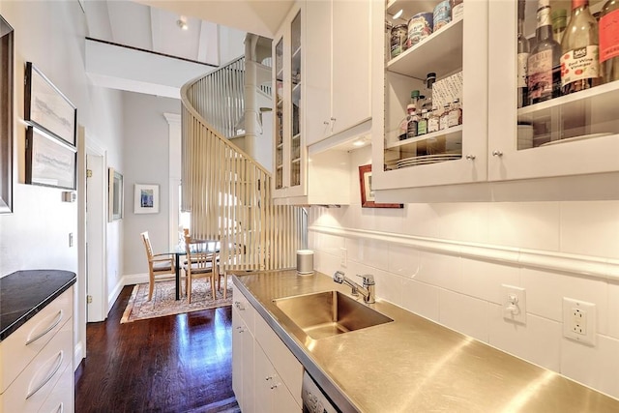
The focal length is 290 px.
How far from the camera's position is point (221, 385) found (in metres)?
2.22

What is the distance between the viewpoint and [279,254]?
2236 mm

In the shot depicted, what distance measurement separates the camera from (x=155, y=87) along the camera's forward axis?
3426mm

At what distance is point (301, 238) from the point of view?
7.47 feet

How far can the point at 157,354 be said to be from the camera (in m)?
2.70

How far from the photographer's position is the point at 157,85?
3.38 meters

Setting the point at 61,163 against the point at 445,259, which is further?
the point at 61,163

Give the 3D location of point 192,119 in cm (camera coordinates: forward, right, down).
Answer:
(250, -101, -75)

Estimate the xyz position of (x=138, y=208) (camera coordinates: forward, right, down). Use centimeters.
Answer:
(500, -295, 3)

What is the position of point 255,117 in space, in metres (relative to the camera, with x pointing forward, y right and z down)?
(3.08, -0.57, -0.95)

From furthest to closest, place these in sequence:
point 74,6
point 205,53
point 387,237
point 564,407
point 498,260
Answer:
point 205,53 > point 74,6 > point 387,237 > point 498,260 > point 564,407

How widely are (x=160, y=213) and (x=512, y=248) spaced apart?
540 cm

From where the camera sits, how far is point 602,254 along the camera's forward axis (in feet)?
2.42

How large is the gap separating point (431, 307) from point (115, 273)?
15.3 feet

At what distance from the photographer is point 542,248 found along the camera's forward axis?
2.80ft

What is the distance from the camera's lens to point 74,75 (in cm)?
253

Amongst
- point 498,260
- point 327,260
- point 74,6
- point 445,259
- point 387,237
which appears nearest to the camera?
point 498,260

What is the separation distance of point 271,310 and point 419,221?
765 millimetres

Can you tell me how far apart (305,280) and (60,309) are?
121 cm

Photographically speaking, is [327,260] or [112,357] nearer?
[327,260]

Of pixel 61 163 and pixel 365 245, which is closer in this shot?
pixel 365 245

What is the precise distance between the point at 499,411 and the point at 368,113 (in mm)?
935

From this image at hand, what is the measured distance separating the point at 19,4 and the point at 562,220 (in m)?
2.62
